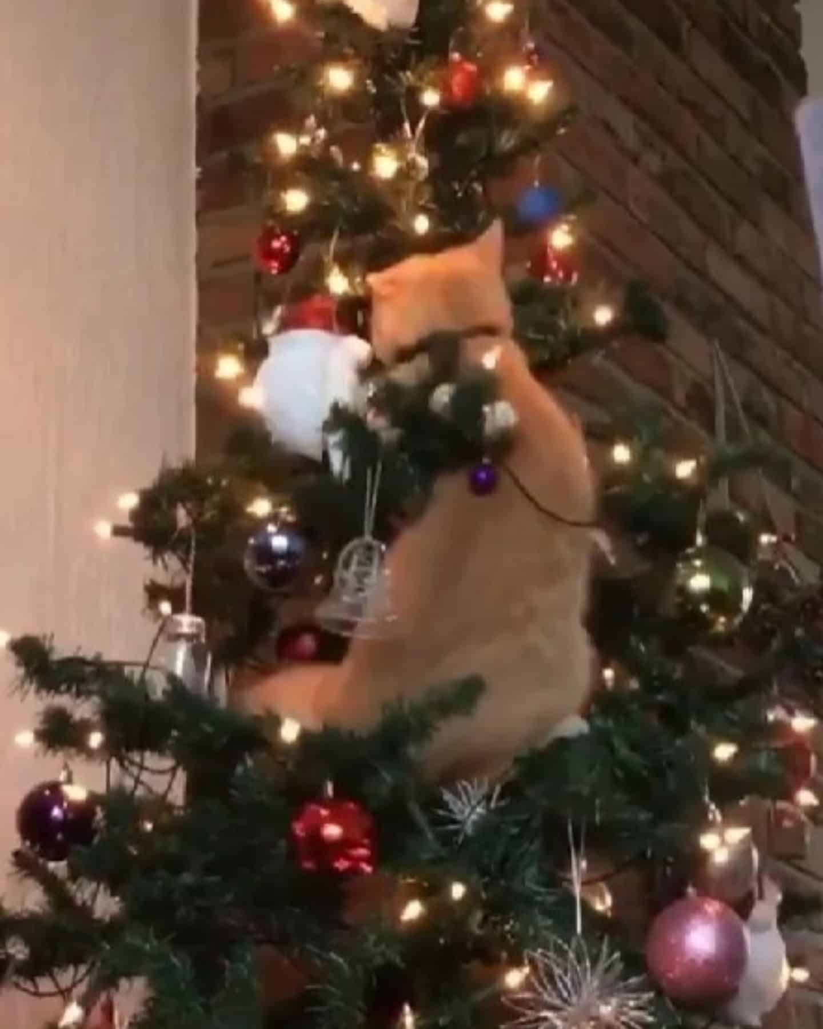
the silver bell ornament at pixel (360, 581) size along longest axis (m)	0.12
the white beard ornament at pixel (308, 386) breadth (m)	0.09
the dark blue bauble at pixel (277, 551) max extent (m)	0.06
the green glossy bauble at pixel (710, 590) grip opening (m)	0.07
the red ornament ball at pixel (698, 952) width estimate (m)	0.08
